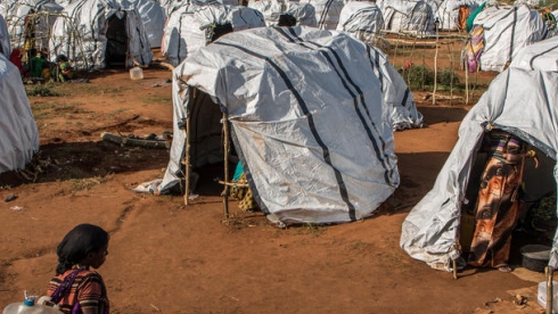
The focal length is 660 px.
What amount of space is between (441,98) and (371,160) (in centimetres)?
922

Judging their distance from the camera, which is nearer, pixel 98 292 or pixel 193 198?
pixel 98 292

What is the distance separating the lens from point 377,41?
22166 millimetres

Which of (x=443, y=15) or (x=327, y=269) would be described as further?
(x=443, y=15)

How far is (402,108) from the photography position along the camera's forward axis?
1429cm

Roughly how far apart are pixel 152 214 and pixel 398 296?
3.64 meters

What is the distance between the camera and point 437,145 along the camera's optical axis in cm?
1300

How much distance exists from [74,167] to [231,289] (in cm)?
508

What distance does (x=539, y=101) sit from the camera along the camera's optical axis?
6.88 metres

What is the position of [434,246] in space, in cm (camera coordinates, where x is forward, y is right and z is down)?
(739, 170, 99)

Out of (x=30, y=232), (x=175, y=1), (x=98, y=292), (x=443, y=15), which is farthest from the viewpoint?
(x=443, y=15)

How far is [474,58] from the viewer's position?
20071 mm

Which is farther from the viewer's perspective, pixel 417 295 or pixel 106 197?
pixel 106 197

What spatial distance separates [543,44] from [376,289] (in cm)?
804

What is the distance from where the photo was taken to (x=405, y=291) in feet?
22.4

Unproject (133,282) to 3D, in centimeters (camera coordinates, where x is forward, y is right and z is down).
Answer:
(683, -153, 132)

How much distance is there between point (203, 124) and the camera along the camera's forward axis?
10.5 m

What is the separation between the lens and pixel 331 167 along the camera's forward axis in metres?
8.65

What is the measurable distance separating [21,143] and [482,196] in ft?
22.4

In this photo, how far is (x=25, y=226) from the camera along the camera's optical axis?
8201mm

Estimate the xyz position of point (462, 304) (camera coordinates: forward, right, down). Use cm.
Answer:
(657, 179, 145)

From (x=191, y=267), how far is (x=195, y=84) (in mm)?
2381

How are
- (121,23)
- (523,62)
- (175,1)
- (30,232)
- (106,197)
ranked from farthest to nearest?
(175,1) > (121,23) > (523,62) > (106,197) > (30,232)
